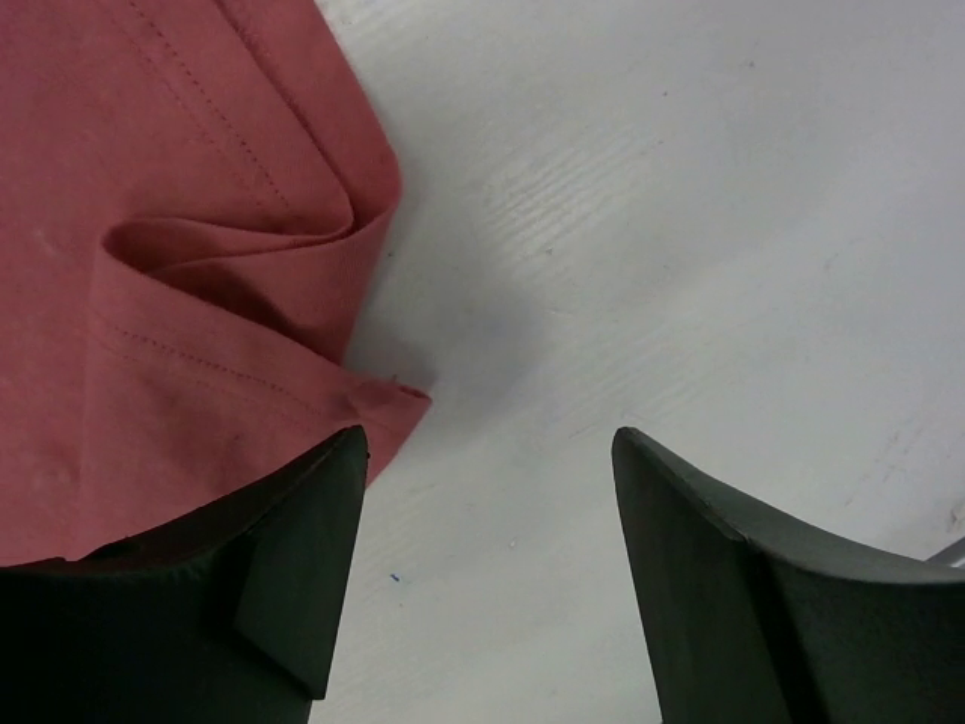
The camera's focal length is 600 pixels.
left/right shift for the red cloth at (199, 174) (cm):
6.8 to the left
the red cloth ahead of fingertips along the gripper's axis (cm):
4.2
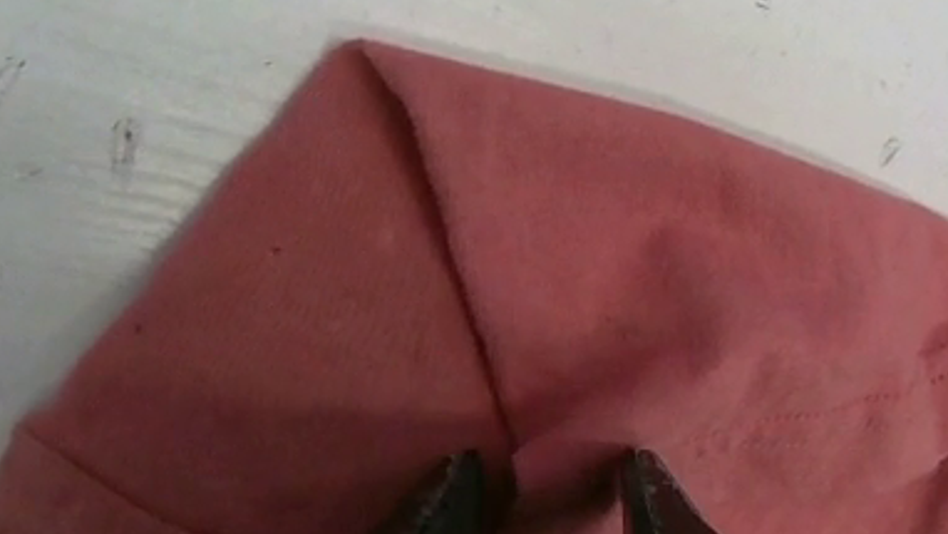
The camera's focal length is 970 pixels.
left/right shift for the red cloth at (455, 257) (cm):
1.5 to the left
the red cloth ahead of fingertips along the gripper's axis (cm):
2.3
